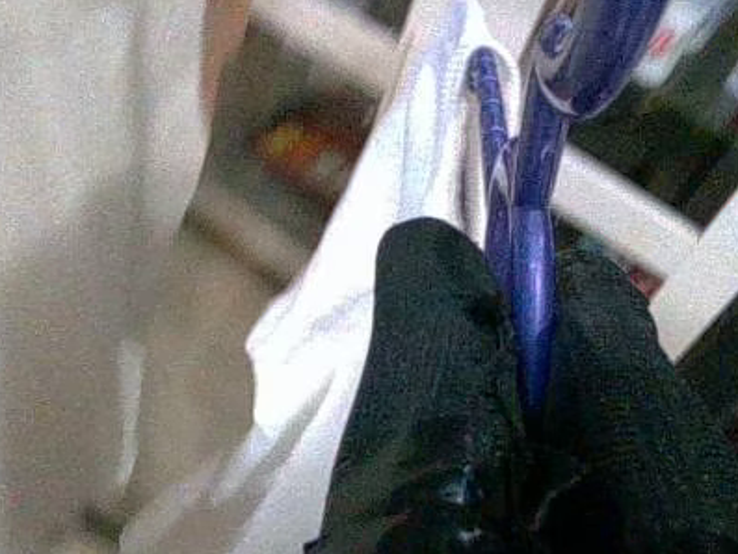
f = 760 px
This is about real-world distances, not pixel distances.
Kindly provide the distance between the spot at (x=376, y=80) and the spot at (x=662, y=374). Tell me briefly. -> roughly 782 millimetres
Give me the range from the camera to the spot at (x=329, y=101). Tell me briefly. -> About 945 millimetres from the camera.
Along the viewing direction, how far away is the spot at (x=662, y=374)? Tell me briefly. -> The depth is 68 millimetres.
